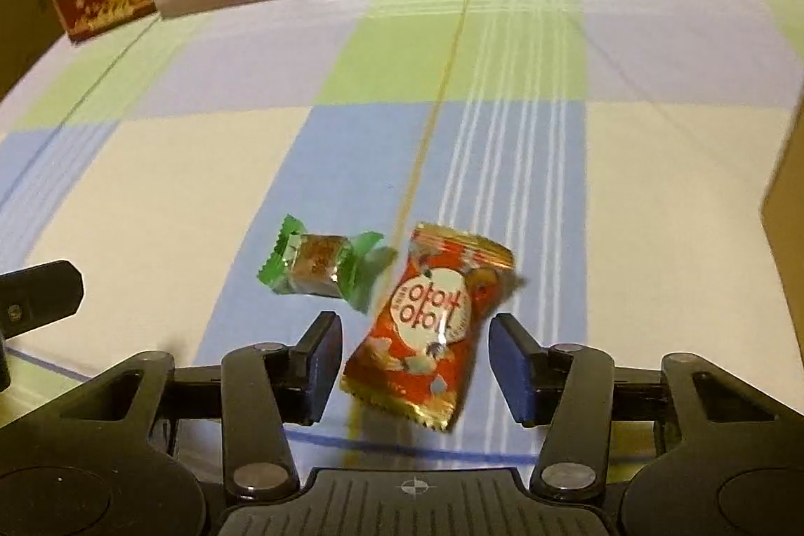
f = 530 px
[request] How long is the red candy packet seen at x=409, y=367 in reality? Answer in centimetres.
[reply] around 6.6 cm
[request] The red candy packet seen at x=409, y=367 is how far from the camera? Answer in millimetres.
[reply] About 161 mm from the camera.
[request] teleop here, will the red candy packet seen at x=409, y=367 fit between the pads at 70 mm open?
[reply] yes
